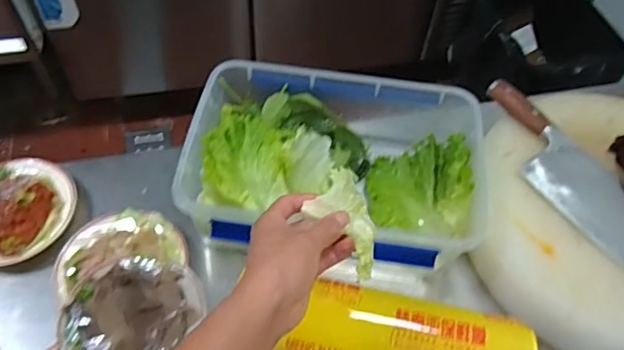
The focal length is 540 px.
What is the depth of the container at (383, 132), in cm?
71.5
